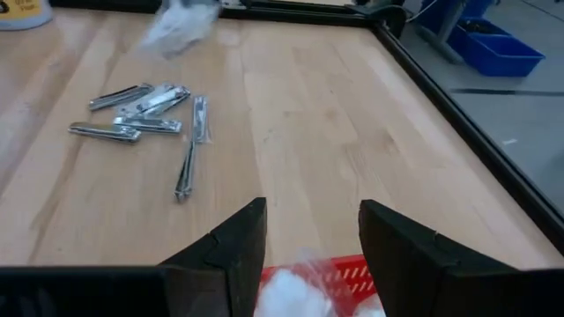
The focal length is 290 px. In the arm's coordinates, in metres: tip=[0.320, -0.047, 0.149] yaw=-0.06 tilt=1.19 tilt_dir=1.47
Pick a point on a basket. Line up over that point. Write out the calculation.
Basket: at (347, 282)
Spot straight below the gripper: (284, 300)
Error right in the picture ≈ 0.051 m
Error up in the picture ≈ 0.025 m
Picture right, in the arm's axes = (cos(yaw), sin(yaw)) = (cos(-0.06), sin(-0.06)) = (0.998, -0.060)
Picture up, in the arm's axes = (-sin(yaw), cos(yaw)) = (0.060, 0.998)
Move = error right × picture right + error up × picture up = 0.051 × (0.998, -0.060) + 0.025 × (0.060, 0.998) = (0.052, 0.022) m
Target = tip + move = (0.320, -0.047) + (0.052, 0.022) = (0.372, -0.025) m
Distance to move = √(0.052² + 0.022²) = 0.056 m
Lined up before the move (within 0.02 m)? 0.056 ≥ 0.02, so no
